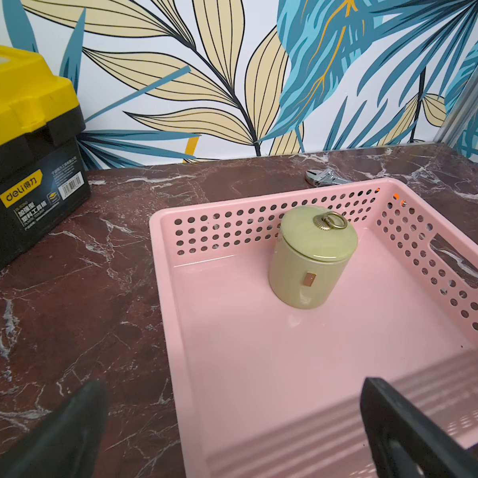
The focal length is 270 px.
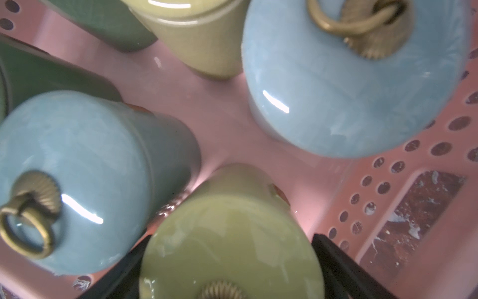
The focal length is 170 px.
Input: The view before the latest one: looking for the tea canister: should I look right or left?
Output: right
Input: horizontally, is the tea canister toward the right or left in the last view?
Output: left
